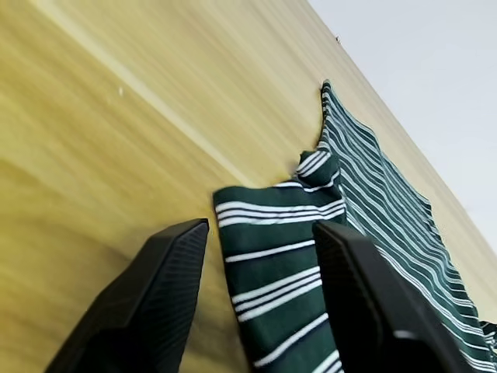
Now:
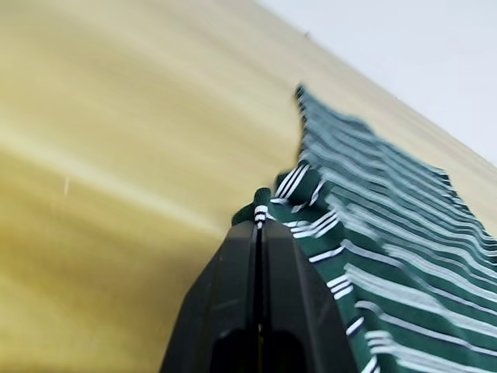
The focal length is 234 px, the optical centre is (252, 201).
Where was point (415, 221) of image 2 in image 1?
[399, 233]
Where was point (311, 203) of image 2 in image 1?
[328, 186]
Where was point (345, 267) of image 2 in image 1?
hidden
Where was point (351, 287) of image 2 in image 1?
hidden
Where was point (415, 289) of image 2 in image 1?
hidden
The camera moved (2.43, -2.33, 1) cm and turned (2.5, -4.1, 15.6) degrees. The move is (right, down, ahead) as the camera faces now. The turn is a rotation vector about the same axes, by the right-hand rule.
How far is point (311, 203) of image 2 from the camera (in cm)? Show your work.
Match in image 1: (328, 186)
Lens distortion: small
Without the rotation = (328, 186) rotated by (-2.5, 4.1, -15.6) degrees = (341, 173)
Disparity in x = 341 - 311 = 30 px
Pixels from centre = 341 - 252 = 89 px
Depth = (focal length * move right - pixels from centre * move ahead) / disparity = (234 * 2.43 - 89 * 1) / 30 = (568.62 - 89) / 30 = 479.62 / 30 = 16.0 cm
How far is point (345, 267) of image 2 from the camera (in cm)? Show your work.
Match in image 1: hidden, so can't triangulate
Estimated depth ~ 14.3 cm
